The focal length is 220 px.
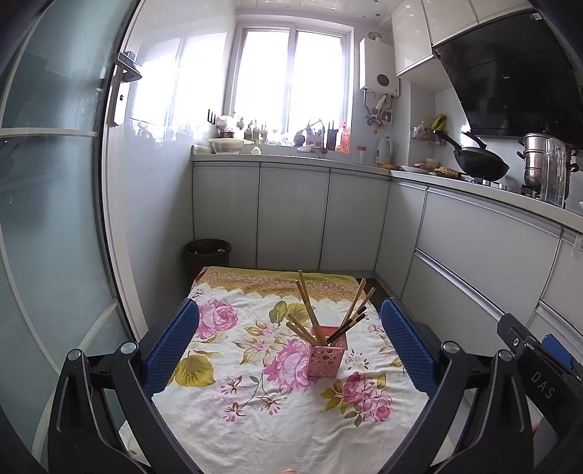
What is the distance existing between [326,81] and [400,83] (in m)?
0.662

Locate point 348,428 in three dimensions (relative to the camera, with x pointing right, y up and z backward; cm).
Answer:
(10.5, -35.3, -29.7)

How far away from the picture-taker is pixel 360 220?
1.371m

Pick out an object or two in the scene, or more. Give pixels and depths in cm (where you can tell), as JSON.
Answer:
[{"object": "black bin", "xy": [208, 253]}, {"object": "pink perforated square holder", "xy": [327, 356], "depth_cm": 41.1}, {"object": "floral tablecloth", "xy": [255, 401], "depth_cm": 35.3}, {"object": "glass door", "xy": [47, 219]}]

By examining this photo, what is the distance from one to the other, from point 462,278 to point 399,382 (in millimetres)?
544

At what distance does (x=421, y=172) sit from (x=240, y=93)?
1.604 m

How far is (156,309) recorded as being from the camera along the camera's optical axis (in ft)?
2.562

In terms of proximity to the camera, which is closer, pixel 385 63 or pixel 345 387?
pixel 345 387

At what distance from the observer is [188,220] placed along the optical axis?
118.6cm

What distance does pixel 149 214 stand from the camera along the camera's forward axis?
2.406ft

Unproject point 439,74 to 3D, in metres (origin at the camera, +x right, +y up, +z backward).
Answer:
(1.019, 1.136, -0.982)

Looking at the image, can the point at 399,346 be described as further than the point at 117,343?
No

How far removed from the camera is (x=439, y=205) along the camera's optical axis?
2.780 feet

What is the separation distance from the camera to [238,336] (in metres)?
0.537

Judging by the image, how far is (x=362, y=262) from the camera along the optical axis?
1476mm

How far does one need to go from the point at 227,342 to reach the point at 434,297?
2.888 ft

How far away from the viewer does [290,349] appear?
515 mm

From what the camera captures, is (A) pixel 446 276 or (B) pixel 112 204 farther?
(A) pixel 446 276
